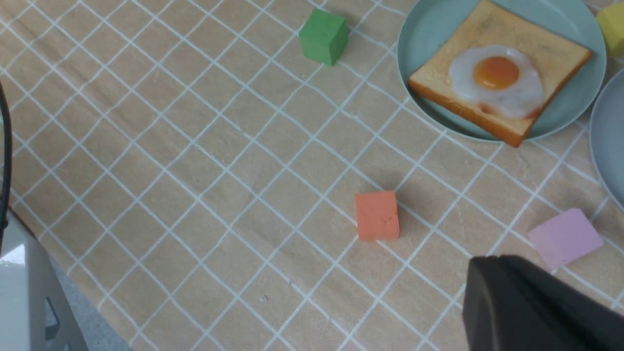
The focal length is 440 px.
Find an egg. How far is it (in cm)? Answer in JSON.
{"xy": [493, 72], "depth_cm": 39.8}
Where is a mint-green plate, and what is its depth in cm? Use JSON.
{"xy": [436, 16], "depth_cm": 45.7}
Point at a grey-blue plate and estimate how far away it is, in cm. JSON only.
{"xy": [607, 113], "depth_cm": 39.9}
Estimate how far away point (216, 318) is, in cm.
39.5
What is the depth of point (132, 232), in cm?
43.1
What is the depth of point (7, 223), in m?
0.444
